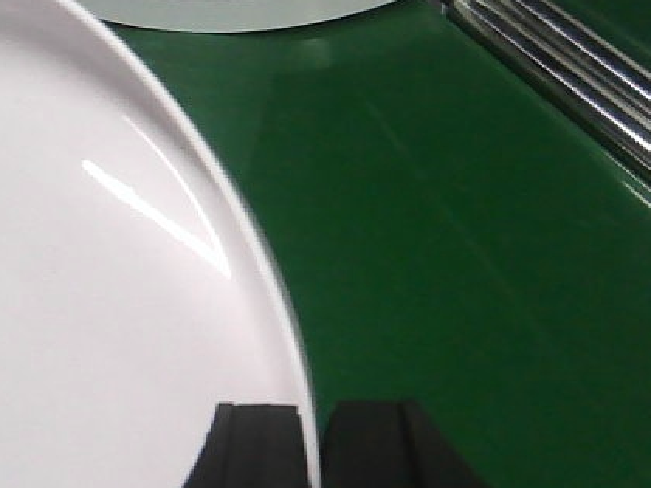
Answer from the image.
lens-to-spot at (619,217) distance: 49.0 centimeters.
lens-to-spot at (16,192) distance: 16.5 centimeters.
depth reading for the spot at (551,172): 51.5 centimeters.
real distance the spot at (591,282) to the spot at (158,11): 37.9 centimeters.
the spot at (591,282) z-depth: 46.1 centimeters.
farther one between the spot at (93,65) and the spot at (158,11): The spot at (158,11).
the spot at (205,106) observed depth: 56.8 centimeters.
